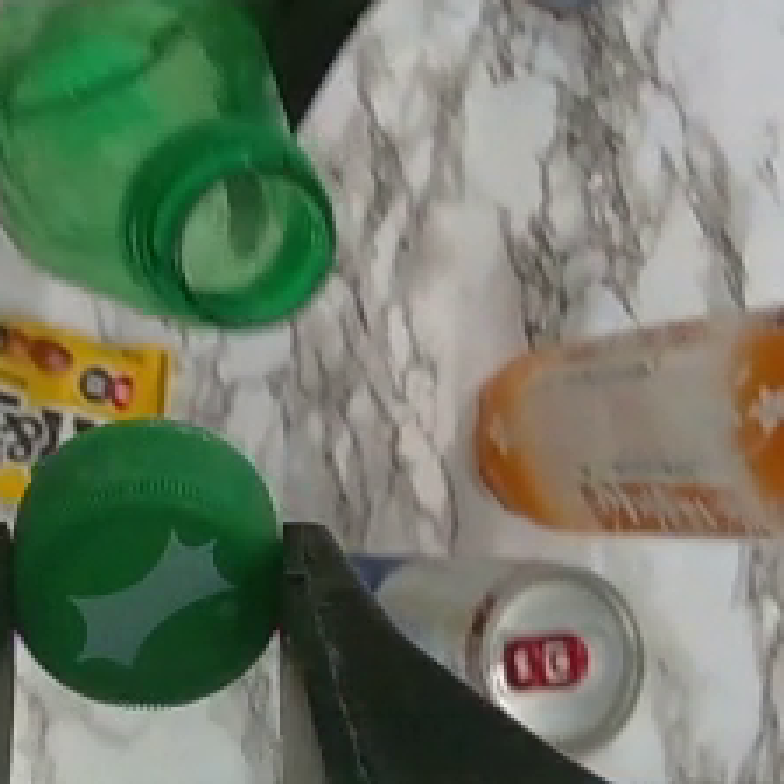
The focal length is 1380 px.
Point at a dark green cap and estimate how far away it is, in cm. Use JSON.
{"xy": [148, 561], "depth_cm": 13.6}
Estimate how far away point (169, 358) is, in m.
0.476
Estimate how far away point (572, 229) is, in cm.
53.8
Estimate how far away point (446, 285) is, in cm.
51.7
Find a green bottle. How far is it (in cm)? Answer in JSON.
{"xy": [148, 159], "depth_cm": 20.2}
